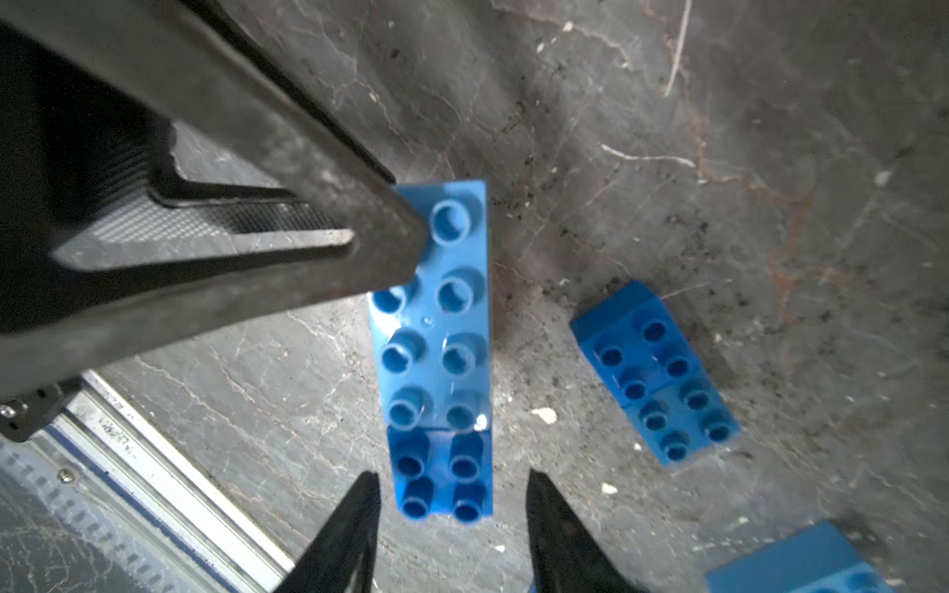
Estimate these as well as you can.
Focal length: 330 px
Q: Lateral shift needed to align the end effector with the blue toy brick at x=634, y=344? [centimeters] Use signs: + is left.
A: -6.3
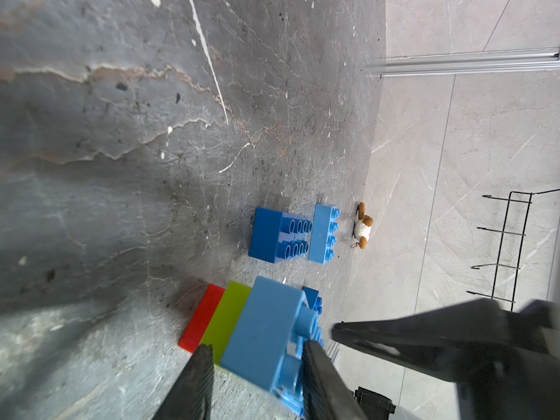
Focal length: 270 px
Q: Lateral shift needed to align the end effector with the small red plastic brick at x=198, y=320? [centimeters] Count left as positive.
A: 2.9
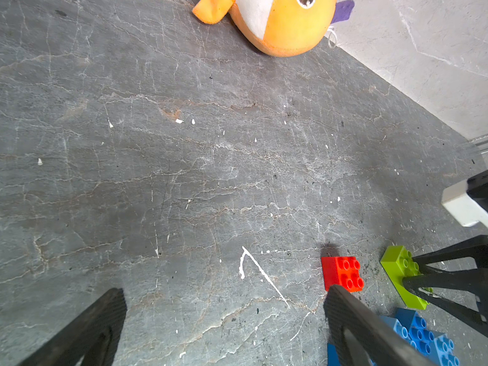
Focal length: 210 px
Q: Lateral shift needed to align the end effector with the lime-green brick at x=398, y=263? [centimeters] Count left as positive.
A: -20.9
